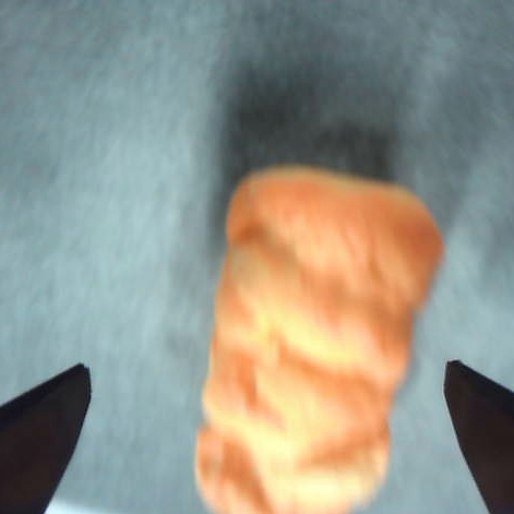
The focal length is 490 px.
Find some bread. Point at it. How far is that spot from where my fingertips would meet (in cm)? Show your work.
Where the fingertips would meet: pixel (271, 378), depth ≈ 12.3 cm
Bread: pixel (315, 344), depth ≈ 12.1 cm
Ahead = object depth − fingertip depth = 12.1 − 12.3 = -0.2 cm
Right of the fingertips ≈ 1.1 cm
Down from the fingertips ≈ -0.9 cm
Total distance = √(ahead² + right² + down²) = √((-0.2)² + 1.1² + (-0.9)²) = 1.4 cm
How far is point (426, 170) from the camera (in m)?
0.149
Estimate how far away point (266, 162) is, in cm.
15.5
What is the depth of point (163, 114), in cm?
15.6
